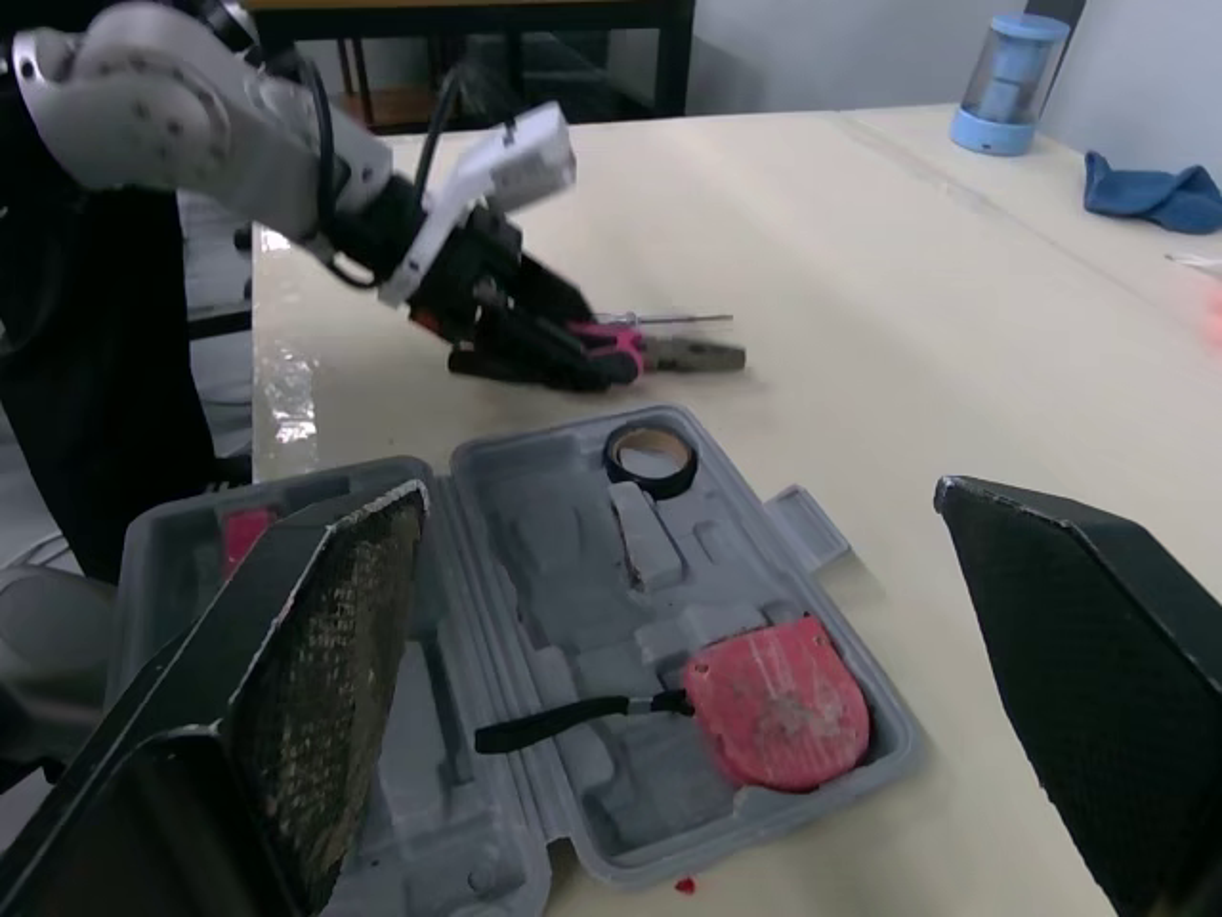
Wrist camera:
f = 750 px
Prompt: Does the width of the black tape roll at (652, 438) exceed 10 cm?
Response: no

